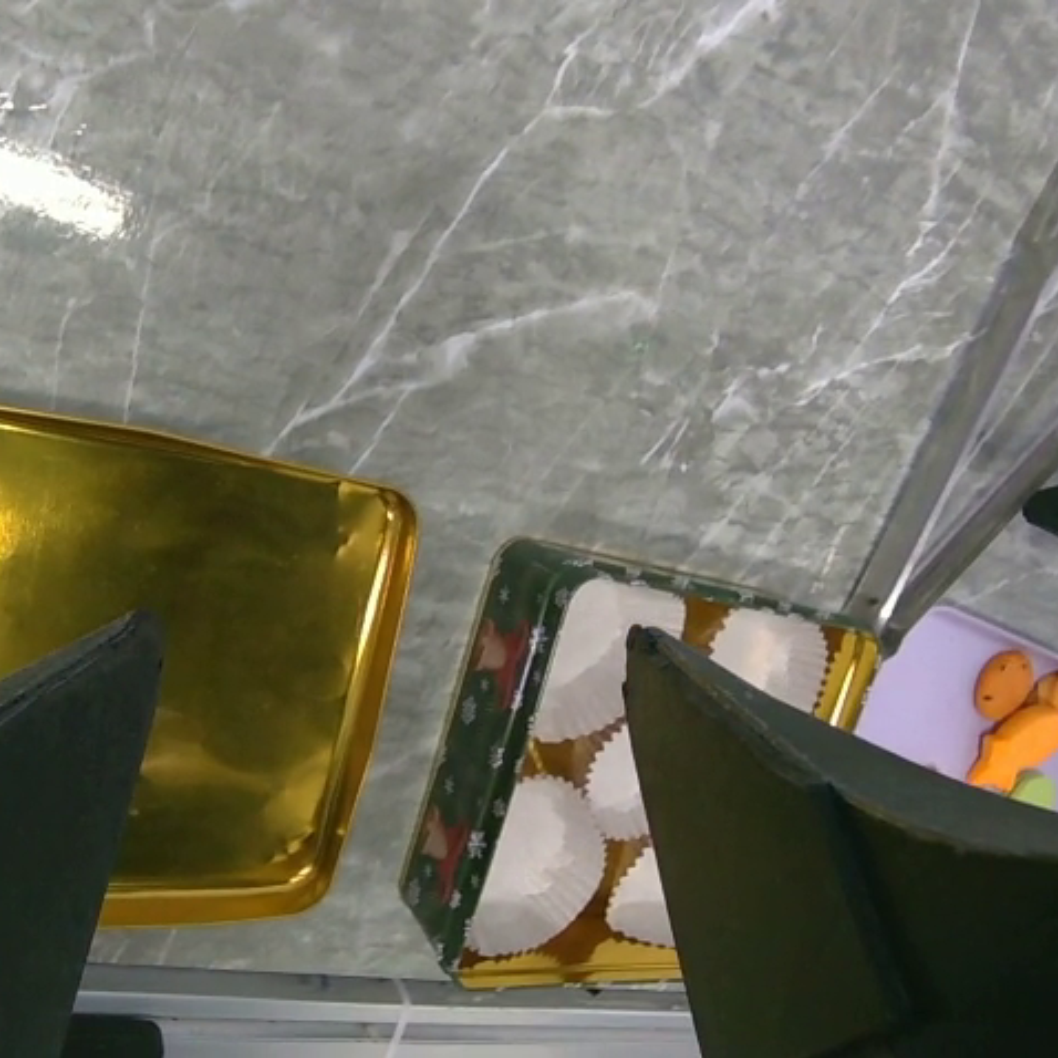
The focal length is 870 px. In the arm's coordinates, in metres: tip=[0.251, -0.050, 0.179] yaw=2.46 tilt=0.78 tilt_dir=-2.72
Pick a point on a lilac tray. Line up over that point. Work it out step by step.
Lilac tray: at (921, 718)
Where the gripper would land: (211, 497)
Error right in the image ≈ 0.382 m
Error up in the image ≈ -0.144 m
Image right, in the arm's axes = (cos(yaw), sin(yaw)) = (cos(2.46), sin(2.46)) = (-0.777, 0.630)
Image up, in the arm's axes = (-sin(yaw), cos(yaw)) = (-0.630, -0.777)
Move = error right × image right + error up × image up = 0.382 × (-0.777, 0.630) + (-0.144) × (-0.630, -0.777) = (-0.206, 0.353) m
Goal = tip + move = (0.251, -0.050) + (-0.206, 0.353) = (0.045, 0.303) m
Length of the move = √((-0.206)² + 0.353²) = 0.409 m
Already lined up (within 0.02 m)? 0.409 ≥ 0.02, so no
